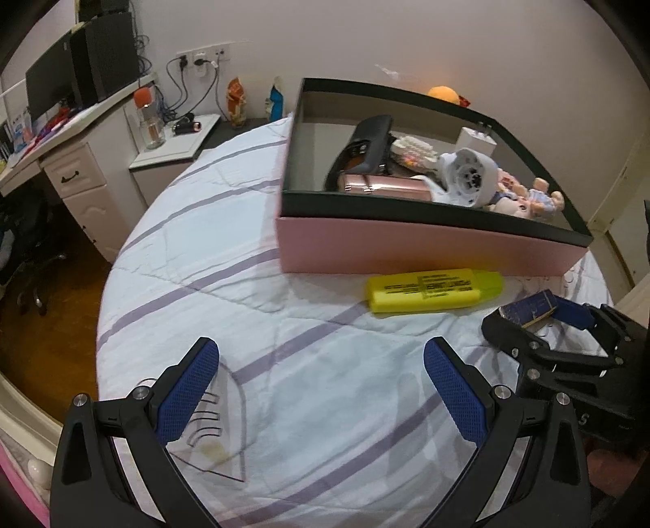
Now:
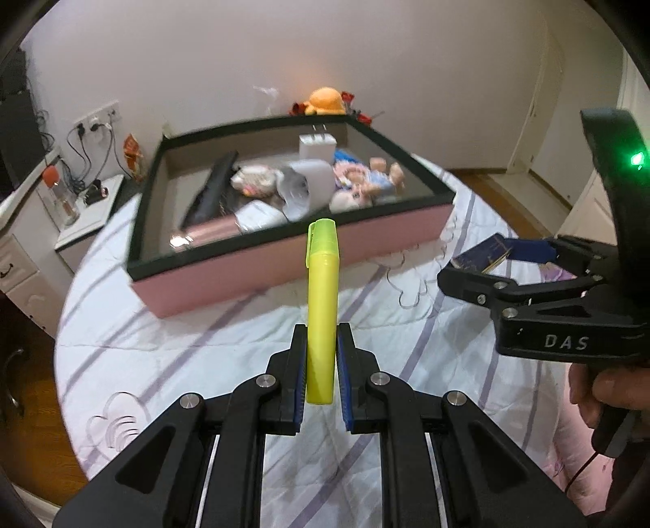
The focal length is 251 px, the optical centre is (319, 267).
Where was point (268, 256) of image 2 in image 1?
[458, 241]
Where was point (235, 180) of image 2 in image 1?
[398, 145]
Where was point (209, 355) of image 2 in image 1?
[354, 338]
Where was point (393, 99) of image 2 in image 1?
[505, 118]
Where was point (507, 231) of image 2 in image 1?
[604, 288]
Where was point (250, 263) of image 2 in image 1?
[438, 243]
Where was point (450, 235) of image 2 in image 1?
[571, 277]
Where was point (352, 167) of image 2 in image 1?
[507, 177]
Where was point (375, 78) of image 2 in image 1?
[492, 93]
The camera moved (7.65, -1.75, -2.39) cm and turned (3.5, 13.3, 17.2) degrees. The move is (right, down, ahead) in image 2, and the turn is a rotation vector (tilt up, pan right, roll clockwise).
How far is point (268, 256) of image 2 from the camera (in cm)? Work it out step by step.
In image 1: (458, 241)
Lens distortion: too large to triangulate
Depth by eye ≈ 16.7 cm
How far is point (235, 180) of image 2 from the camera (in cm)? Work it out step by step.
In image 1: (398, 145)
Lens distortion: too large to triangulate
Depth by eye ≈ 23.9 cm
